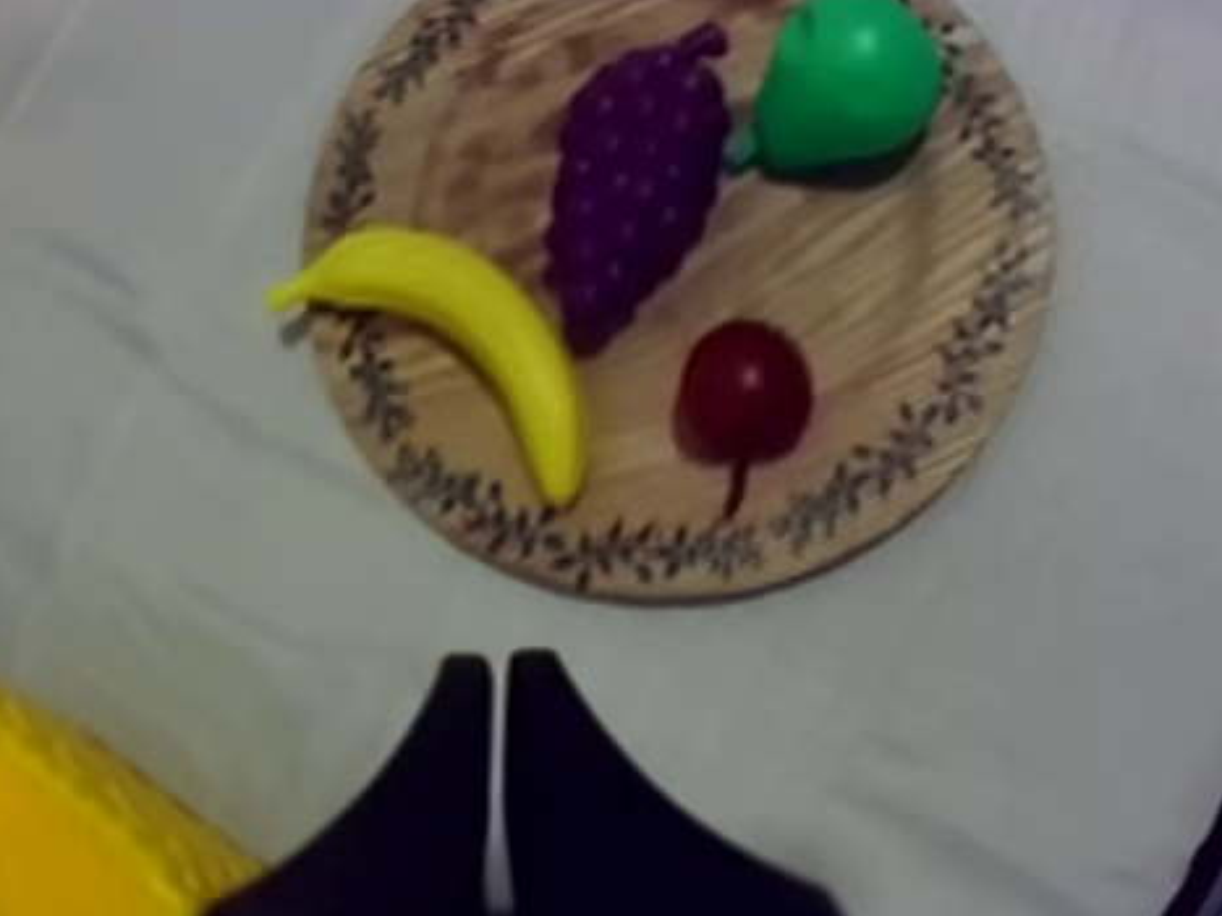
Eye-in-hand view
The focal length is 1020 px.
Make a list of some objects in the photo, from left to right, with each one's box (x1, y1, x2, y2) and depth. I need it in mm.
1. yellow toy banana: [270, 228, 589, 505], 396 mm
2. purple toy grapes: [544, 24, 730, 356], 368 mm
3. red toy cherry: [675, 322, 814, 516], 352 mm

